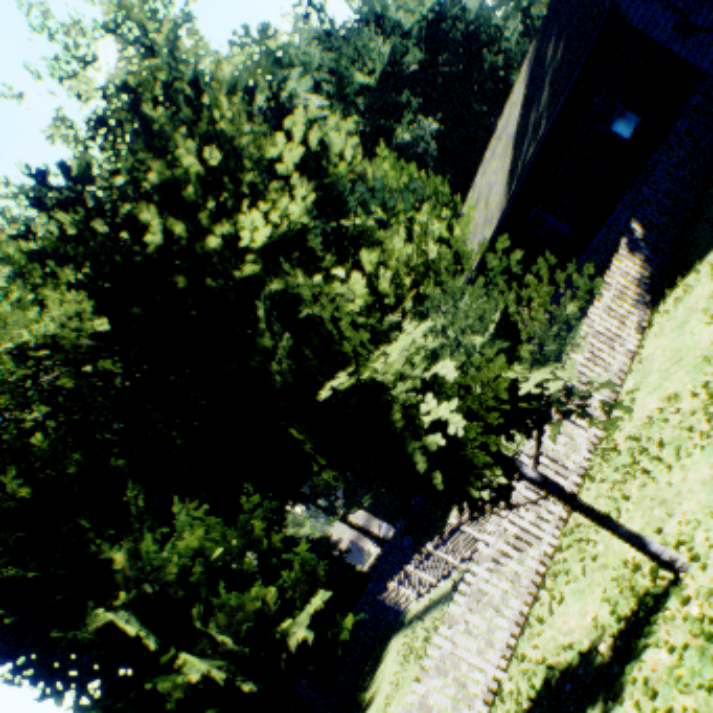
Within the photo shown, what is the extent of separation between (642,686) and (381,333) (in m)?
4.15

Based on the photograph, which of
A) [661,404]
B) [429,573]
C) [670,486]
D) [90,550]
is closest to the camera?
[670,486]

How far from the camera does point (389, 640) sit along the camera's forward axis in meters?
24.9

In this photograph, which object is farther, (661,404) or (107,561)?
(107,561)

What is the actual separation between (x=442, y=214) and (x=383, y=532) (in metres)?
50.5

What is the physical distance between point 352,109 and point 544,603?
103 feet

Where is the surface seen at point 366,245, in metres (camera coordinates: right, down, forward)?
(0.15, -1.02, 6.65)

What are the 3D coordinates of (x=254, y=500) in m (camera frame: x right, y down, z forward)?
(-3.43, 5.10, 23.47)

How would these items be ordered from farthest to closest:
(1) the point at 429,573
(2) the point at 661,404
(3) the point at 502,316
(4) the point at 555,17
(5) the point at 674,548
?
(3) the point at 502,316, (4) the point at 555,17, (1) the point at 429,573, (2) the point at 661,404, (5) the point at 674,548

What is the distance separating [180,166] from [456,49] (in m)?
37.1

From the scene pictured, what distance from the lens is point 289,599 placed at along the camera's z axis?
24.5m

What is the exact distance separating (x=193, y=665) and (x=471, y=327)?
16886 mm

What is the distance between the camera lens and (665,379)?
10.7 meters

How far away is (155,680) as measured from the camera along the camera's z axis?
19298mm

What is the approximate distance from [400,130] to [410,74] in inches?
284

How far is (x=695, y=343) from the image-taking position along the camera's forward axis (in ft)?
33.7

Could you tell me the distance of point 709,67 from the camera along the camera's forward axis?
18.9 m

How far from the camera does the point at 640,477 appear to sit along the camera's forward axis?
9.16 metres

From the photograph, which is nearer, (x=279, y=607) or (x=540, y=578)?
(x=540, y=578)

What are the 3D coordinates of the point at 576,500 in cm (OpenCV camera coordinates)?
(228, 150, 654)

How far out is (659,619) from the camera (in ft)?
20.6

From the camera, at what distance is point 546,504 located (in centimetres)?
1140

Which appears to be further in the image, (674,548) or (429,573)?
(429,573)
